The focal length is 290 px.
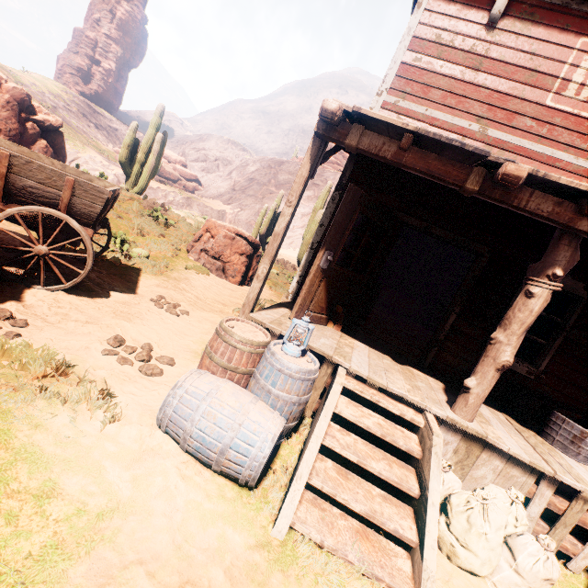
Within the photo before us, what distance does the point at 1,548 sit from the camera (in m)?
1.52

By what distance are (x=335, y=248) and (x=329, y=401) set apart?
231cm

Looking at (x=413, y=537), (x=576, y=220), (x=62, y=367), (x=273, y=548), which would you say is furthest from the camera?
(x=576, y=220)

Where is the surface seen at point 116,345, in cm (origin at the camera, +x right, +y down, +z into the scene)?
(-214, 63, 354)

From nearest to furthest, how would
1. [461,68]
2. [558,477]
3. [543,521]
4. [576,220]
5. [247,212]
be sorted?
[576,220], [558,477], [543,521], [461,68], [247,212]

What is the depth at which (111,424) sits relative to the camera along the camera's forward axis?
2.43 meters

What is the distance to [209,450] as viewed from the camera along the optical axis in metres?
2.42

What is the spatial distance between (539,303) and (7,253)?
7507 millimetres

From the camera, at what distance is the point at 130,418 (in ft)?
8.59

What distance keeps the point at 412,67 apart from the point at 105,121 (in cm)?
6267

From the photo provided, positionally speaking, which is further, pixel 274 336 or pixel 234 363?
pixel 274 336

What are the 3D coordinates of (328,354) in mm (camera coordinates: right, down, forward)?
(446, 779, 3805)

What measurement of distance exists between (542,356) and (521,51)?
495cm

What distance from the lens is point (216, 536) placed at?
6.75 feet

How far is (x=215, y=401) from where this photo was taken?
2547 millimetres

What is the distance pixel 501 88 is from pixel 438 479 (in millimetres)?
5810

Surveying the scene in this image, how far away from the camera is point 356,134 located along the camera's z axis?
11.1ft

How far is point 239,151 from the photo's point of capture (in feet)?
208

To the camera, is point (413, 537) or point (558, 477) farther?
point (558, 477)

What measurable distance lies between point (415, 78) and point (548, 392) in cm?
580

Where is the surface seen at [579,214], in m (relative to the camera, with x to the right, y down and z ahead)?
(2.88, -0.80, 2.97)

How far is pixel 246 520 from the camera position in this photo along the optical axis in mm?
2283

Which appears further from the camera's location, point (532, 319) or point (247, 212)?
point (247, 212)
